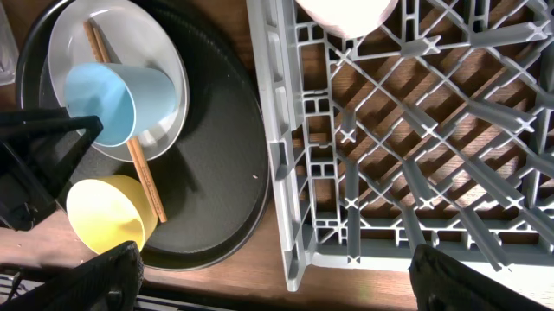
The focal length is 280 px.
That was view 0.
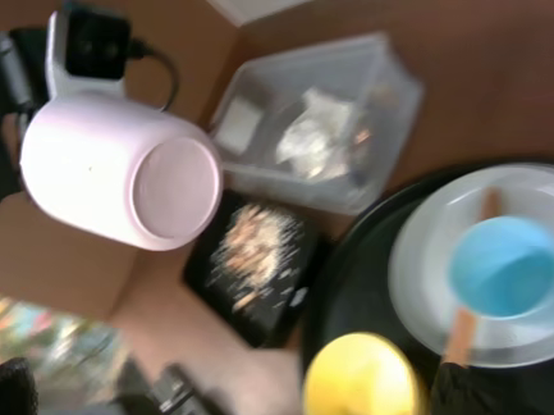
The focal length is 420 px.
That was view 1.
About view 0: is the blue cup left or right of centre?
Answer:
left
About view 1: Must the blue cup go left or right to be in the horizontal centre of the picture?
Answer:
left
